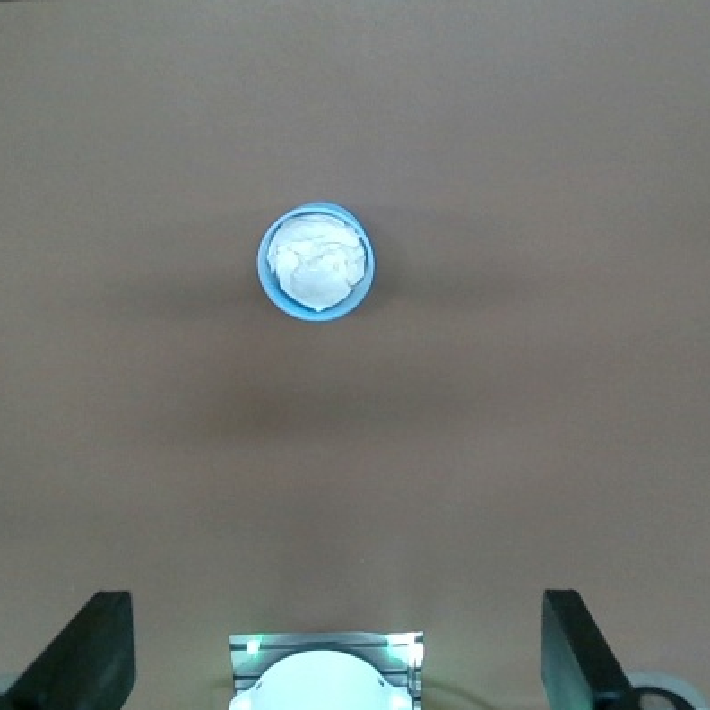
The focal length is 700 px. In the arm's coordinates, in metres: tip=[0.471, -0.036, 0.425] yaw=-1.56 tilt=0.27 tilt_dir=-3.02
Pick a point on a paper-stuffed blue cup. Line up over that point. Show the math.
Paper-stuffed blue cup: at (316, 255)
Where the gripper would land: (353, 255)
Offset right in the image ≈ -0.026 m
Offset up in the image ≈ 0.001 m
Image right, in the arm's axes = (cos(yaw), sin(yaw)) = (cos(-1.56), sin(-1.56)) = (0.011, -1.000)
Image up, in the arm's axes = (-sin(yaw), cos(yaw)) = (1.000, 0.011)
Move = offset right × image right + offset up × image up = -0.026 × (0.011, -1.000) + 0.001 × (1.000, 0.011) = (0.001, 0.026) m
New position = tip + move = (0.471, -0.036) + (0.001, 0.026) = (0.472, -0.010) m
Length of the move = √(0.001² + 0.026²) = 0.026 m
Lined up before the move (within 0.02 m)? 0.026 ≥ 0.02, so no
